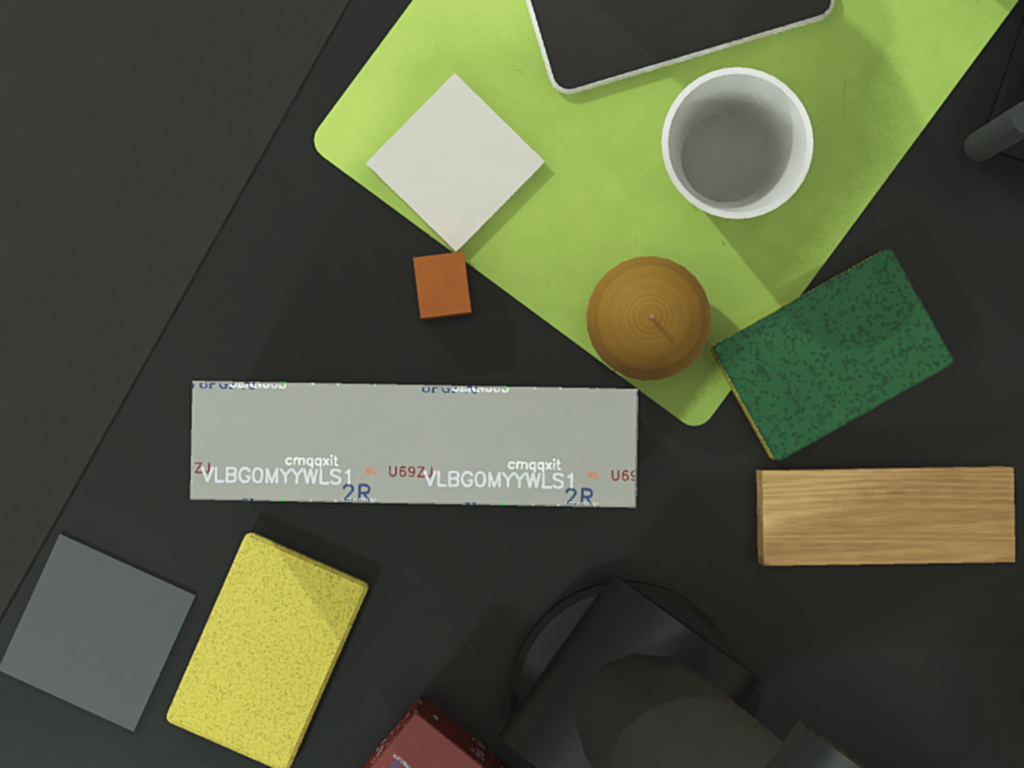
Question: camera to the sponge @ x=267, y=651 distance pls
Answer: 2.00 m.

Question: Say the depth of the cup @ x=737, y=143.
Answer: 2.02 m.

Question: dist the tile @ x=455, y=162 to the sponge @ x=267, y=651?
Answer: 0.27 m.

Question: Find the depth of the tile @ x=455, y=162.
Answer: 2.01 m.

Question: depth of pixel x=309, y=301
Answer: 2.02 m.

